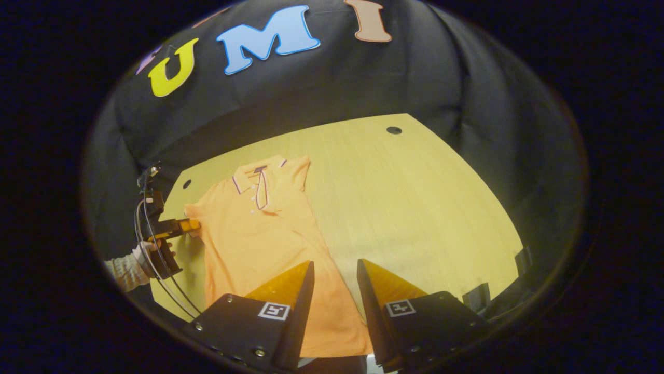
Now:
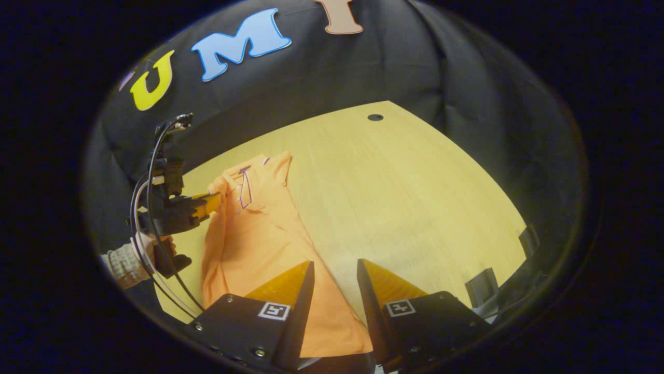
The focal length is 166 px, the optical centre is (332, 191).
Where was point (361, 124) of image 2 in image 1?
[380, 136]
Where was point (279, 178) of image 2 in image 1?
[297, 182]
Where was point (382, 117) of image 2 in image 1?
[400, 130]
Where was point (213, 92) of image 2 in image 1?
[235, 87]
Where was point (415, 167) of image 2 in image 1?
[429, 184]
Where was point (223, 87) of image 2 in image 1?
[245, 83]
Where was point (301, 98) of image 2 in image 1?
[323, 103]
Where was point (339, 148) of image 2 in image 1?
[358, 158]
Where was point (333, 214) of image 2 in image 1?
[350, 223]
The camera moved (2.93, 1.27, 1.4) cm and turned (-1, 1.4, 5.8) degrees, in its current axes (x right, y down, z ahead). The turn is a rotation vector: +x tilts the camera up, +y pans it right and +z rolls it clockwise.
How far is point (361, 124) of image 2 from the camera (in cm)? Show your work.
Match in image 1: (380, 136)
Lens distortion: too large to triangulate
Depth ~ 47.5 cm
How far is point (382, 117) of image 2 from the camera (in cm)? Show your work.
Match in image 1: (400, 130)
Lens distortion: too large to triangulate
Depth ~ 48.3 cm
